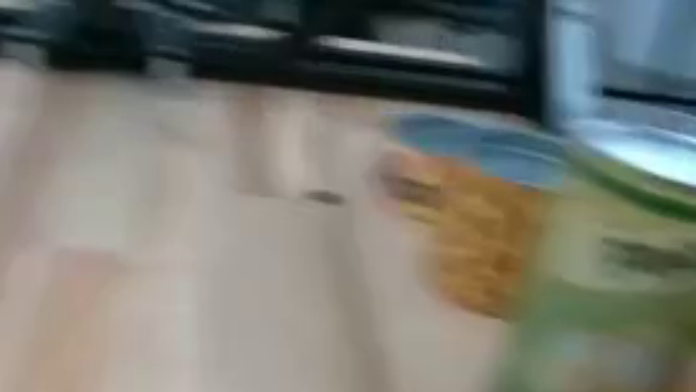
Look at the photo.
Which is closer to where the photo was taken from, the surface at (18, 155) or the surface at (315, 357)?
=> surface at (315, 357)
Which is closer to where the photo was taken from, the surface at (616, 188) or the surface at (431, 297)?
=> surface at (616, 188)
Which is closer to where the photo was taken from, the surface at (107, 122) or the surface at (99, 307)?
=> surface at (99, 307)
How far is the surface at (18, 155) located from the surface at (99, 307) (m)? A rough figure will do.
=> 0.18
